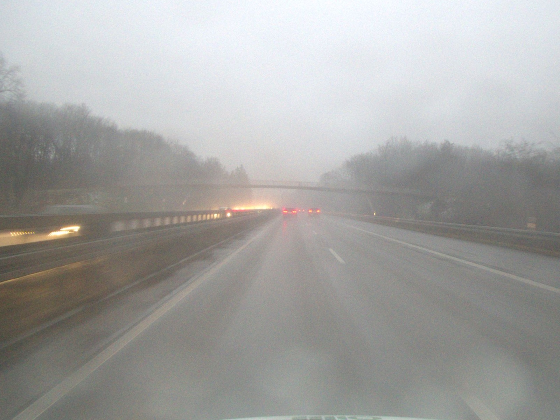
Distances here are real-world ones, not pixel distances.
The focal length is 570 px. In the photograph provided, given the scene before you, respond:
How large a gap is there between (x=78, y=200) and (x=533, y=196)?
57.4ft

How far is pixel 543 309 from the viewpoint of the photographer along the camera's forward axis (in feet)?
27.9

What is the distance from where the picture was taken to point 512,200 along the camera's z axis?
75.8ft

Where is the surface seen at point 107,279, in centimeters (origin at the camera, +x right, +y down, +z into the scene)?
(-307, 119, 1024)

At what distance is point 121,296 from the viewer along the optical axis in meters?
9.62

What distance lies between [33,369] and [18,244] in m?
3.78

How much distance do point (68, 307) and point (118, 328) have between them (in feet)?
2.37

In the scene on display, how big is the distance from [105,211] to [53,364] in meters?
14.3

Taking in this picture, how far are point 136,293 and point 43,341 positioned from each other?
11.7ft

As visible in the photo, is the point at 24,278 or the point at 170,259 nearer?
the point at 24,278

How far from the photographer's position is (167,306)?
8.98m

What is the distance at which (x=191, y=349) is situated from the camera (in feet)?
20.5

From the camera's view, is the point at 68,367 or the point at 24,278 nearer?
the point at 68,367

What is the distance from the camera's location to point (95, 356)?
5.80 m

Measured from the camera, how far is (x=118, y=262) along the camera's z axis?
13.4 meters

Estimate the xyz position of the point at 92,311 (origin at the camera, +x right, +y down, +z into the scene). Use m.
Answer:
(-2.62, 1.36, 8.07)

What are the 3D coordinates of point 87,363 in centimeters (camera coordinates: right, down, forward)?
(-188, 143, 564)

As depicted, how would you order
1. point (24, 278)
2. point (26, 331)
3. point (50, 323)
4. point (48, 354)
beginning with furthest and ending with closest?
1. point (24, 278)
2. point (50, 323)
3. point (26, 331)
4. point (48, 354)

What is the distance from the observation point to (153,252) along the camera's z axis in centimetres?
1639

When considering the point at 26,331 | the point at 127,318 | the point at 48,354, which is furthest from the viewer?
the point at 127,318

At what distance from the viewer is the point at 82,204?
1917 cm

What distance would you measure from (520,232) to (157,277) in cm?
1664

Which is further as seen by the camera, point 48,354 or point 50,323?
point 50,323
